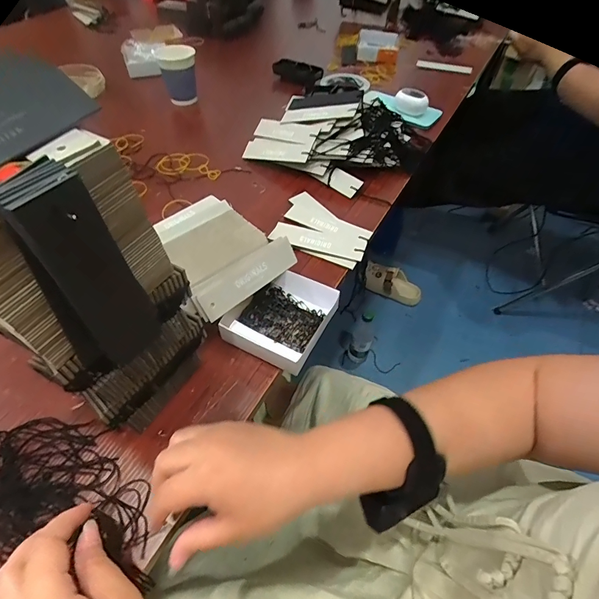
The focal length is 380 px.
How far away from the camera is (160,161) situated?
0.65m

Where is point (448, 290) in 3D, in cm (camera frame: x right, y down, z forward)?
(54.9, -3.5, 139.4)

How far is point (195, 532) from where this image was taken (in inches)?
10.51

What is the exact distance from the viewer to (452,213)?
62.87 inches

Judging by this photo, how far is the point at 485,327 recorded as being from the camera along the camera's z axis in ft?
4.32

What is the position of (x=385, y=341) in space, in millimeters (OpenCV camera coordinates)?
(290, 142, 1265)

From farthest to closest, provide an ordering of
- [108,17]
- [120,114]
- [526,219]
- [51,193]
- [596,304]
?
[526,219]
[596,304]
[108,17]
[120,114]
[51,193]

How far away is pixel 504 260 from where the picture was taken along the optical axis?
146.0 centimetres

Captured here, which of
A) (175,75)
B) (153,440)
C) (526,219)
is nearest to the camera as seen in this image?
(153,440)

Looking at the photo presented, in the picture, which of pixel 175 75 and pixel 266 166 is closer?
pixel 266 166

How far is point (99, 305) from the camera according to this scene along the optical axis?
0.739 feet

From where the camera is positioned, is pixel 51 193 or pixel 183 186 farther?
pixel 183 186

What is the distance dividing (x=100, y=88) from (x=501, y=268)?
1.45 meters

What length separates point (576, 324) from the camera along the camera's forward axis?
1.35 meters

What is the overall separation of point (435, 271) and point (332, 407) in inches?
40.23

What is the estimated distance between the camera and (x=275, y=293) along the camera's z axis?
45.5cm

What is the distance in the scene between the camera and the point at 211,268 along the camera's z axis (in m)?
0.40

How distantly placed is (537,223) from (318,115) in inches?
36.36

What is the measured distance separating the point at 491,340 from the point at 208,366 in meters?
1.17

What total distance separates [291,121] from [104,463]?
1.852ft

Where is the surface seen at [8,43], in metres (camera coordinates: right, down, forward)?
(-1.244, -1.098, 1.612)

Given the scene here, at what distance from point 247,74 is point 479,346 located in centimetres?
114.7

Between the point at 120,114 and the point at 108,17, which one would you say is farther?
the point at 108,17
